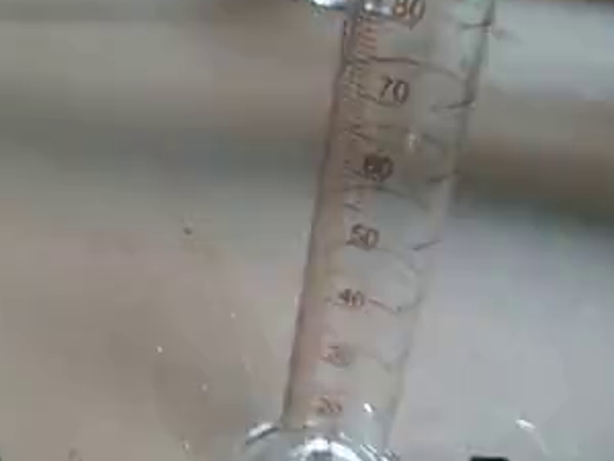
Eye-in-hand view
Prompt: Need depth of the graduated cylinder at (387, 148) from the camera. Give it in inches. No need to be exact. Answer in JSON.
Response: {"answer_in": 7}

